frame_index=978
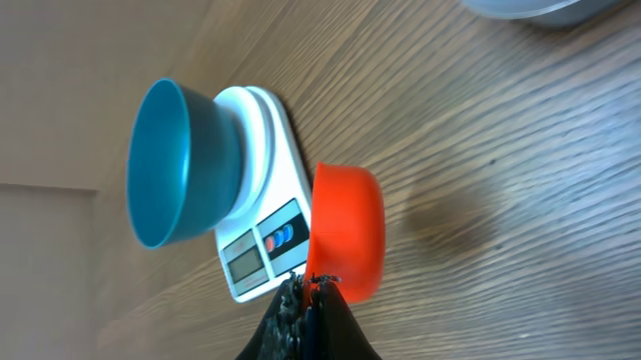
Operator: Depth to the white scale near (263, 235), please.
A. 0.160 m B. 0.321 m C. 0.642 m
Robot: B
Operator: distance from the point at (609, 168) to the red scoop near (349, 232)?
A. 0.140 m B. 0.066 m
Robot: A
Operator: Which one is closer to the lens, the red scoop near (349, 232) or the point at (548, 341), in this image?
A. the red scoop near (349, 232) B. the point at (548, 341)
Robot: A
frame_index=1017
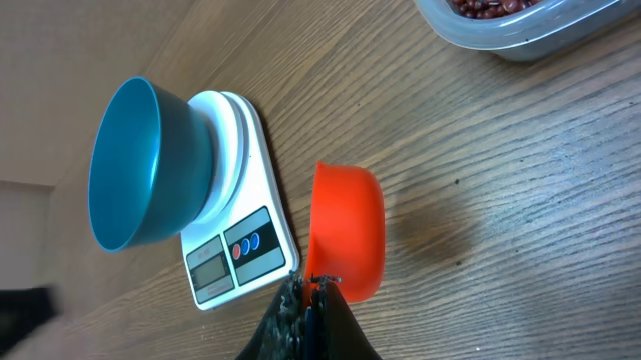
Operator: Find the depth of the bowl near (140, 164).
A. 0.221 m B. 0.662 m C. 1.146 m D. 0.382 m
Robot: D
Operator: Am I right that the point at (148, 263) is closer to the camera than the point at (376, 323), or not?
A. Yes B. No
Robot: B
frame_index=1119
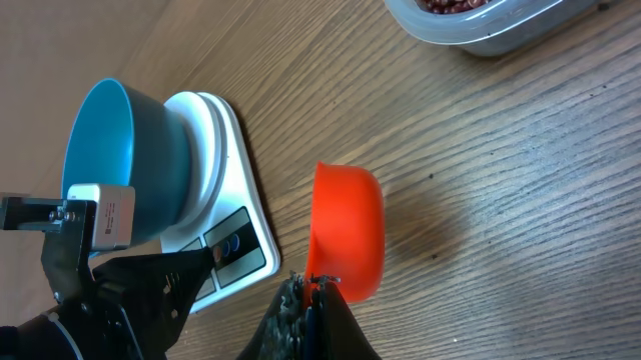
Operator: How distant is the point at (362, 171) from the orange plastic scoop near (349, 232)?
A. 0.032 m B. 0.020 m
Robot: A
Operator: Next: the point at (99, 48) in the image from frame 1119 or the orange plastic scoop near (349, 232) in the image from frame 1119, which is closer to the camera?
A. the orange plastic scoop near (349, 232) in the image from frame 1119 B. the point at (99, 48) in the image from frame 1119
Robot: A
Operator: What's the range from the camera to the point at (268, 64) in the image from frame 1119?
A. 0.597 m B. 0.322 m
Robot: B
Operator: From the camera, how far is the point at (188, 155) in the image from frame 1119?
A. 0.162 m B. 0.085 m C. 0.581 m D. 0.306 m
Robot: D
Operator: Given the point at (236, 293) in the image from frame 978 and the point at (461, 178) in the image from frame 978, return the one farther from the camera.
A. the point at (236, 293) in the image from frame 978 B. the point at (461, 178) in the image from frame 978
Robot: A
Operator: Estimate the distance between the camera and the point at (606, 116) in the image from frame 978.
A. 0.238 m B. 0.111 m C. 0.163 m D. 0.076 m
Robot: C
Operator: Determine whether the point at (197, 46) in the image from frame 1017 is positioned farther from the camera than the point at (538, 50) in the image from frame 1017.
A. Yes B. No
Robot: A
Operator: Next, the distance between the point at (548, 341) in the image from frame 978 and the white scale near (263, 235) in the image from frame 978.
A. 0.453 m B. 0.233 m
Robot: B
